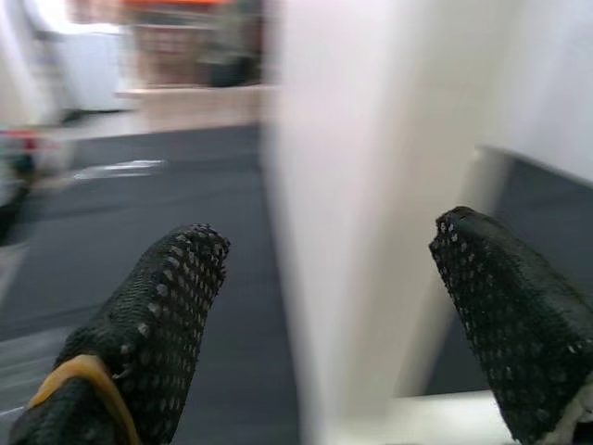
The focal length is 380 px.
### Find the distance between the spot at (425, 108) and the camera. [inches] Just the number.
3.5

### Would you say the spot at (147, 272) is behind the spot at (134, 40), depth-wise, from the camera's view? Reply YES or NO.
NO

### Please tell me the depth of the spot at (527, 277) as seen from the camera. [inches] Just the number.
2.6

